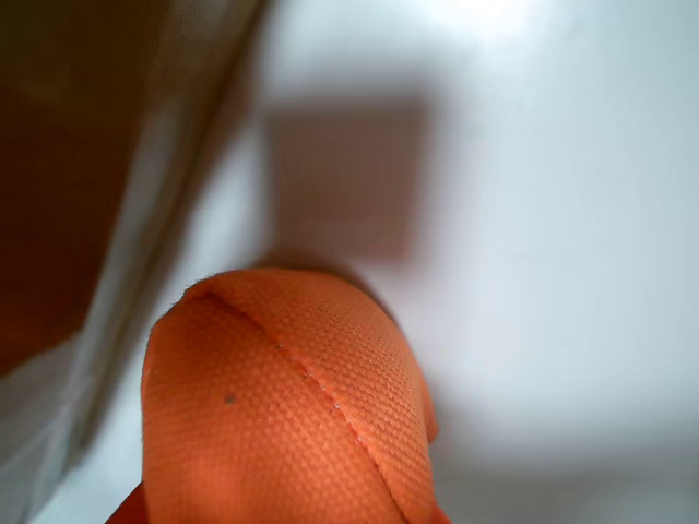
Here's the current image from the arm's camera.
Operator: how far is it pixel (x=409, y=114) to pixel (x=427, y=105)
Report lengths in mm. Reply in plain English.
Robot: Going straight from pixel (x=409, y=114) to pixel (x=427, y=105) covers 5 mm.
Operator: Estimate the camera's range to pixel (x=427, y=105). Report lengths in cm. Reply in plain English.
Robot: Looking through the camera, pixel (x=427, y=105) is about 8.9 cm away.
